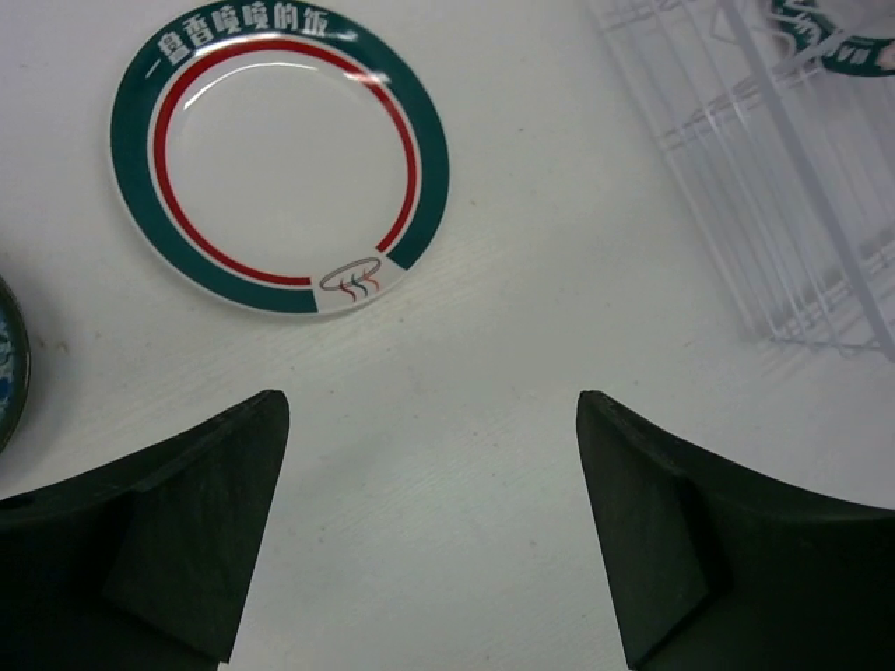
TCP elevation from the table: 0.20 m.
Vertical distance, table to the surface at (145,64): 0.02 m.
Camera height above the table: 0.34 m.
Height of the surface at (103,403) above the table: 0.00 m.
